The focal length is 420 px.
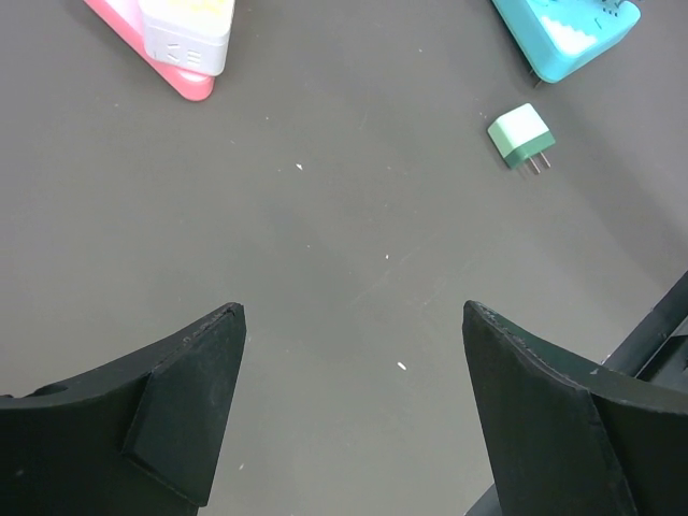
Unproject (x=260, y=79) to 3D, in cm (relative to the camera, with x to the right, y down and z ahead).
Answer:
(-7.8, -15.8, 36.8)

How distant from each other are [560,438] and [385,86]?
1.195 ft

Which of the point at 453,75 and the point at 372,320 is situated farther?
the point at 453,75

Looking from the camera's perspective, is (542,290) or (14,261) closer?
(14,261)

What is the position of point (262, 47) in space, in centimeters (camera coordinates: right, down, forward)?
(-7.8, -18.9, 37.4)

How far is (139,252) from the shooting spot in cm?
32.4

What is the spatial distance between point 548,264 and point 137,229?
35.1 centimetres

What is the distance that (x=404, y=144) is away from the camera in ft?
1.237

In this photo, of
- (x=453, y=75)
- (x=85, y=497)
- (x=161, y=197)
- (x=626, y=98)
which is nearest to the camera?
(x=85, y=497)

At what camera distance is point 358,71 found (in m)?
0.384

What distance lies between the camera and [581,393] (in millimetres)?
69

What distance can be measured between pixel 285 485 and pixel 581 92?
450mm

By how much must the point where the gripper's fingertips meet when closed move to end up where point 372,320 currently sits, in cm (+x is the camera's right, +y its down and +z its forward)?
(1.8, 3.1, 19.3)

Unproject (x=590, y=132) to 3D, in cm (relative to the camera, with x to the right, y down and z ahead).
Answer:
(23.8, -12.5, 41.1)

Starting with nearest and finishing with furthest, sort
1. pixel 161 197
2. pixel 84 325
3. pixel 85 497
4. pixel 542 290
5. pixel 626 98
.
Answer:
pixel 85 497 → pixel 84 325 → pixel 161 197 → pixel 542 290 → pixel 626 98

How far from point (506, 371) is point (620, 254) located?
36.2 cm

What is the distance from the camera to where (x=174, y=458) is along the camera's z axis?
9.4 centimetres

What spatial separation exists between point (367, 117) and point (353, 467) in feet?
0.956

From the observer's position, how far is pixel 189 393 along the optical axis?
10.2cm

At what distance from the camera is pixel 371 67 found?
0.387 meters

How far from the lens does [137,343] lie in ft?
1.022

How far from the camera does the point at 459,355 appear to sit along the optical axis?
13.72 inches

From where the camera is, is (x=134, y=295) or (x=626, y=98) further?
(x=626, y=98)

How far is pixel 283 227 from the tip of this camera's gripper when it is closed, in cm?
20.9

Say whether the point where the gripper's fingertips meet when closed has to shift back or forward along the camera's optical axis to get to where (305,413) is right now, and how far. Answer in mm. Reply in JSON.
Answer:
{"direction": "forward", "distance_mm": 172}

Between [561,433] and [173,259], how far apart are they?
309 mm

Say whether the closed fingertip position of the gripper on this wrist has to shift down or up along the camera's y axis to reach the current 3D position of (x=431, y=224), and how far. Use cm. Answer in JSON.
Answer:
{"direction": "up", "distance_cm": 4.9}
